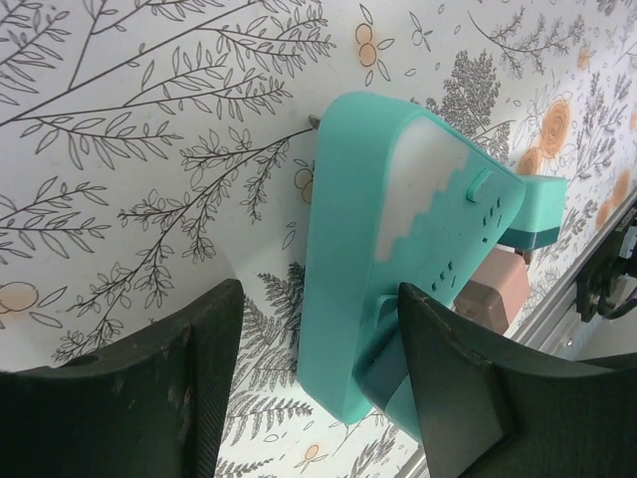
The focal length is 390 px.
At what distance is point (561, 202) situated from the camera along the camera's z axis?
25.1cm

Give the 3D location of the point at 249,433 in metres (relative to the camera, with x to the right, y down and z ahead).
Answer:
(-0.030, 0.089, 0.177)

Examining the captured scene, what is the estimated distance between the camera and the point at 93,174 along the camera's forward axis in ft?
0.374

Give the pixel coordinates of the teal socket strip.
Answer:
[347, 250]

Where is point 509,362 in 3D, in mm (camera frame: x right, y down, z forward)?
(36, 23, 71)

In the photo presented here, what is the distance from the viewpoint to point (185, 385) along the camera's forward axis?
0.089m

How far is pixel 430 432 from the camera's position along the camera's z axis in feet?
0.328

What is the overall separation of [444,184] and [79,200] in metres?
0.116

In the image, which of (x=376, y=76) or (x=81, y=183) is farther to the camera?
(x=376, y=76)

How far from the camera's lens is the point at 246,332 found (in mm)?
162

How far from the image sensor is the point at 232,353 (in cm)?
13.3

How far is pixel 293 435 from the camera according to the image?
0.195 m

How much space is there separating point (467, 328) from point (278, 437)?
0.133m

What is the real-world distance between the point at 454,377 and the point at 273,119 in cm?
10.6

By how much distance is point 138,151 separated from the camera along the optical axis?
120 millimetres

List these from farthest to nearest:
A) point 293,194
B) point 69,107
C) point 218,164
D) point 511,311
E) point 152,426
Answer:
point 511,311 → point 293,194 → point 218,164 → point 69,107 → point 152,426

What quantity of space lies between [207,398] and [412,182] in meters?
0.085

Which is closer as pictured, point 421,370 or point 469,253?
point 421,370
